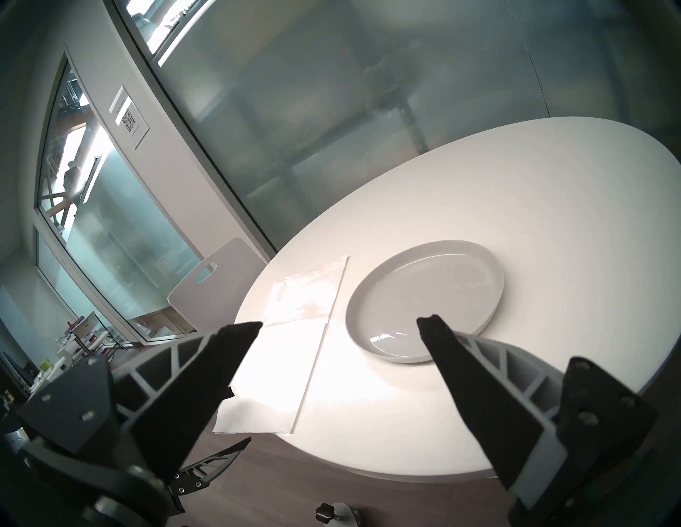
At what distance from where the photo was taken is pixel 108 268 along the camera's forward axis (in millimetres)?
2546

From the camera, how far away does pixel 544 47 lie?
23.51 inches

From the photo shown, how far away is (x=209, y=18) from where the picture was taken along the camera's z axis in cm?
85.1

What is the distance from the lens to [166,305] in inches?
99.57

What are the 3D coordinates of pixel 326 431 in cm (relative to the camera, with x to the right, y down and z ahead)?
(-1.0, 16.1, 22.4)

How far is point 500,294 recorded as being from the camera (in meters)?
0.228

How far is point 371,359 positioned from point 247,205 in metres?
1.255

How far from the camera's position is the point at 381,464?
0.176 meters

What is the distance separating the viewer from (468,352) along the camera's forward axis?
7.8 centimetres

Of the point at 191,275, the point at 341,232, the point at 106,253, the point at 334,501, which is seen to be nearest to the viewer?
the point at 341,232

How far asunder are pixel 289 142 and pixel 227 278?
0.657 metres

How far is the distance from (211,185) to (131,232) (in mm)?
1320

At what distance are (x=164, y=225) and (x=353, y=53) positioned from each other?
1671 millimetres

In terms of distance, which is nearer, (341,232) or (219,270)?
(341,232)

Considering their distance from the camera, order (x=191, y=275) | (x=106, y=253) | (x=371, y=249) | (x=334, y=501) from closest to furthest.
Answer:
(x=371, y=249) < (x=334, y=501) < (x=191, y=275) < (x=106, y=253)

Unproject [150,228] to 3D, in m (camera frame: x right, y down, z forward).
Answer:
(-1.429, -0.217, 1.838)

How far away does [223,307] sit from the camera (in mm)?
1063

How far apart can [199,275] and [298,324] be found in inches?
59.81

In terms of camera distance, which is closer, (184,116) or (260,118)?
(260,118)

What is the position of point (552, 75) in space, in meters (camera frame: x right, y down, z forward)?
(0.681, -0.575, 0.637)

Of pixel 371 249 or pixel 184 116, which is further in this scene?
pixel 184 116

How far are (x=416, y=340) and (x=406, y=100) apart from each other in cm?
89.2

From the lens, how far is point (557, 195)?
31.2 centimetres
